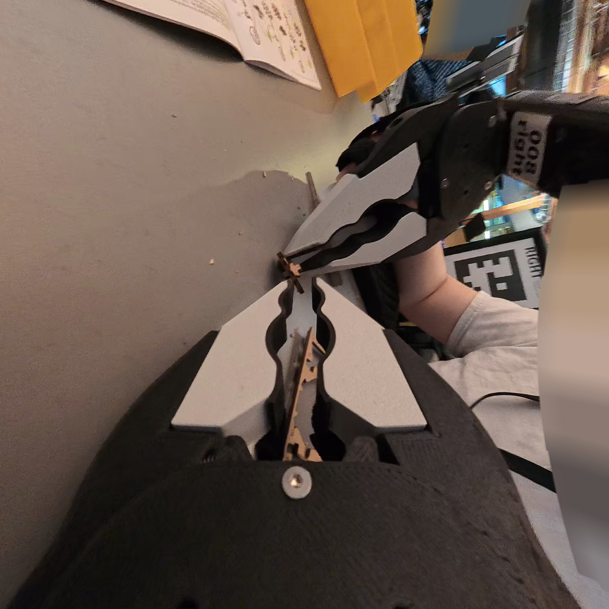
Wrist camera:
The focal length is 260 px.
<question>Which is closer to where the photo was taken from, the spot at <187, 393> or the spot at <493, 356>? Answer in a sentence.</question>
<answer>I'd say the spot at <187, 393>.</answer>
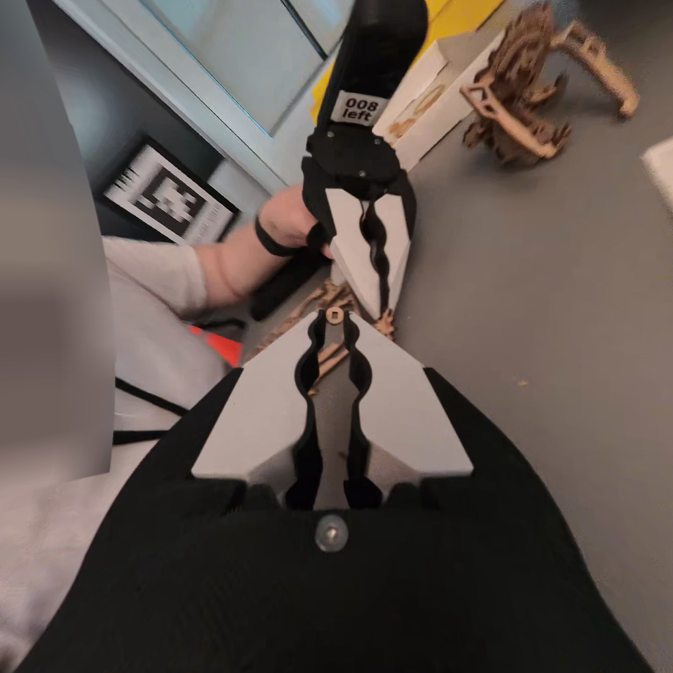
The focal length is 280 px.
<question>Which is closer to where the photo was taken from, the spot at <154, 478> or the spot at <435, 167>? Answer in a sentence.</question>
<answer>I'd say the spot at <154, 478>.</answer>
